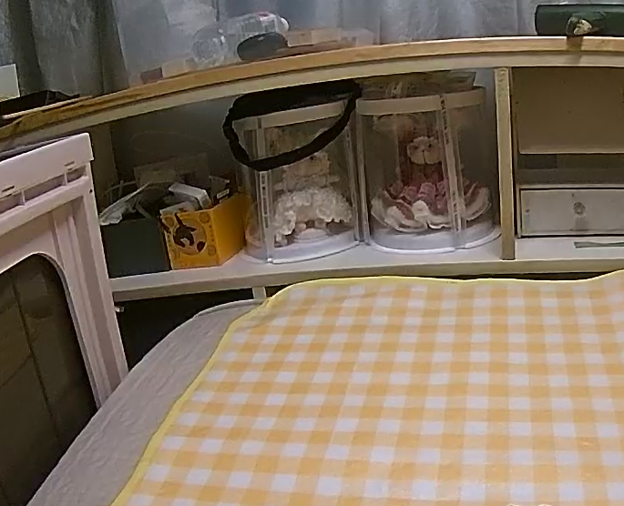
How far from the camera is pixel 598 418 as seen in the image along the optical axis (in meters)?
0.55

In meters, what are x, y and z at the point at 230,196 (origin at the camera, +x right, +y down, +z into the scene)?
(-0.122, -0.087, 1.013)

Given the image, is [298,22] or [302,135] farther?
[298,22]

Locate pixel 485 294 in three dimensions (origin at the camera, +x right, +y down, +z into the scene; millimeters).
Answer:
(206, 48, 790)

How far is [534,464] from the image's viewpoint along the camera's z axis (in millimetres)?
507

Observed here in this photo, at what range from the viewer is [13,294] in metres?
0.62

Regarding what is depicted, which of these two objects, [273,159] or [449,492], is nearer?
[449,492]

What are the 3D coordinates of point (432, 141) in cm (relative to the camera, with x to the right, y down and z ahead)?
(15.4, -15.2, 89.7)

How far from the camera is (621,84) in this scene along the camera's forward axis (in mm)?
876

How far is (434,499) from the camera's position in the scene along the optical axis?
48.9cm

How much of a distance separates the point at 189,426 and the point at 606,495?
1.240 ft

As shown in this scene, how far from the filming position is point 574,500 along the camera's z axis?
0.46 metres

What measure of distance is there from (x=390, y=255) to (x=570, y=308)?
0.867 feet

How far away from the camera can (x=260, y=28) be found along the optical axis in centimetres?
87.1

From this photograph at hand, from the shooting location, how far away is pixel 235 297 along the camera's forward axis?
0.98 metres

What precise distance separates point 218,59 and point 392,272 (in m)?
0.37

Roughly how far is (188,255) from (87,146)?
311 millimetres

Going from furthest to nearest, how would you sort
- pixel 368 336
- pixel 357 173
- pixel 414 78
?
pixel 357 173 > pixel 414 78 > pixel 368 336

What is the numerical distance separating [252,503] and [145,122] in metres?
0.80

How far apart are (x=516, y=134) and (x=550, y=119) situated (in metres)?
0.05

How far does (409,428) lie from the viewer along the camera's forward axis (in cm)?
57.8

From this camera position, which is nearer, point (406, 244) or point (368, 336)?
point (368, 336)

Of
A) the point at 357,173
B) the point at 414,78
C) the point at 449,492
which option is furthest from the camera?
the point at 357,173
